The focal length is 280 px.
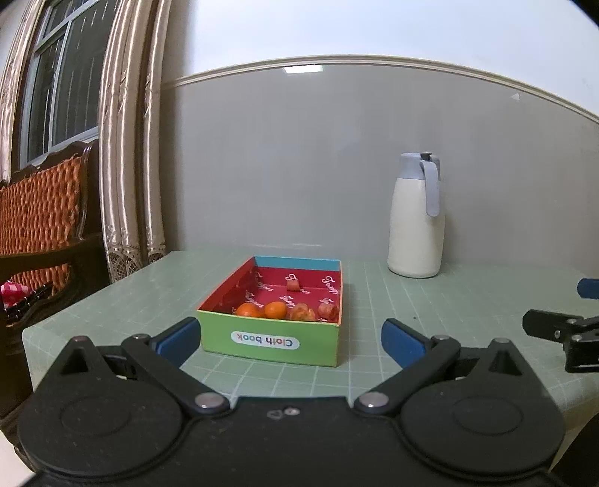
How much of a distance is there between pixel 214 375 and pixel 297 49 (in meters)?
0.81

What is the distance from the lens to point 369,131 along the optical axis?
65.0cm

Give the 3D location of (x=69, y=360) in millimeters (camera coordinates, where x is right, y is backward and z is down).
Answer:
(-76, -67, 36)

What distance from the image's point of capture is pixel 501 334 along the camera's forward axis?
0.32m

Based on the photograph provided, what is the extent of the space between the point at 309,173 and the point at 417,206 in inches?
11.87

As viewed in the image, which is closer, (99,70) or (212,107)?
(212,107)

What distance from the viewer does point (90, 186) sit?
2.327 ft

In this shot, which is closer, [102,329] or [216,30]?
[102,329]

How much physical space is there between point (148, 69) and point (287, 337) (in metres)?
0.85

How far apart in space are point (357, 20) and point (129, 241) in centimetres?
92.2

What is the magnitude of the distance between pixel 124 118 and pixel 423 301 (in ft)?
2.83

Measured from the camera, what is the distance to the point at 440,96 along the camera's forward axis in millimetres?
582

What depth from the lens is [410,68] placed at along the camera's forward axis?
58.0 cm

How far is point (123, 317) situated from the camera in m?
0.39

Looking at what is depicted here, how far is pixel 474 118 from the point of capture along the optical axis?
574 millimetres

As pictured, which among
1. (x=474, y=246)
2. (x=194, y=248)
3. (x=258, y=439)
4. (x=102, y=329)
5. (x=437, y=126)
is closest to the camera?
(x=258, y=439)

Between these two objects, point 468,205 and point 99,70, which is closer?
point 468,205

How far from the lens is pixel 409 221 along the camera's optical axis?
53.7 cm

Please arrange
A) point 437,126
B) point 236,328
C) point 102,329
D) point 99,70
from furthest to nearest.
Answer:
point 99,70
point 437,126
point 102,329
point 236,328

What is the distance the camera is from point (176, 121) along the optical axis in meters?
0.74

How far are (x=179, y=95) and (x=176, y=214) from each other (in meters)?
0.38

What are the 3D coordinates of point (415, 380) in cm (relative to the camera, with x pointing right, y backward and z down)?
(3.4, -6.7, 3.5)

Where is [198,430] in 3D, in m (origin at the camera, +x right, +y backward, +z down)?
(-0.020, -0.048, 0.038)
